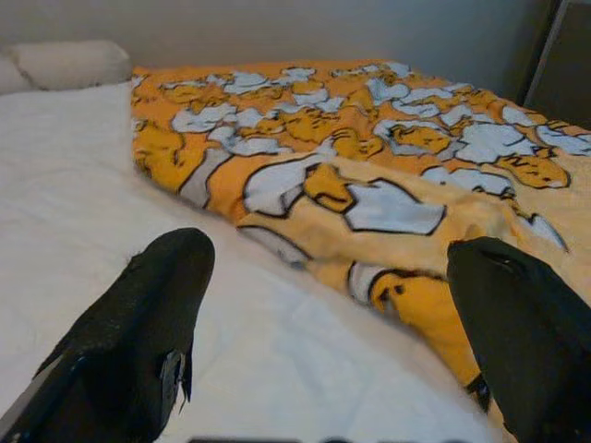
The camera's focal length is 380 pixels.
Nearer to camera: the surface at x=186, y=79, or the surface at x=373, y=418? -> the surface at x=373, y=418
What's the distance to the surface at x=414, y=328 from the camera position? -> roughly 34.3 centimetres
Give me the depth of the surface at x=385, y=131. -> roughly 73.2 centimetres
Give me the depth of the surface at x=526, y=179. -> roughly 57.0 centimetres
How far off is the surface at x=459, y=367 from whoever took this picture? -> roughly 29.6 centimetres
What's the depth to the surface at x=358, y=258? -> roughly 36.4 centimetres
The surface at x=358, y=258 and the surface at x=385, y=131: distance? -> roughly 44.0 centimetres
